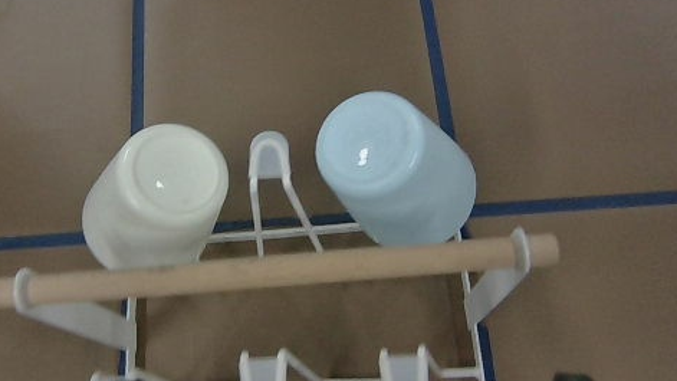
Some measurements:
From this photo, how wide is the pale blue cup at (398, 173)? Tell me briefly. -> Just about 6.6 centimeters.
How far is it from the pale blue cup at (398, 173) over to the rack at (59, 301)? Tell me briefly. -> Estimated: 17.3 centimeters.
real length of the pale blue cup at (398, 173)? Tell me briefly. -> I make the pale blue cup at (398, 173) about 9.7 centimeters.
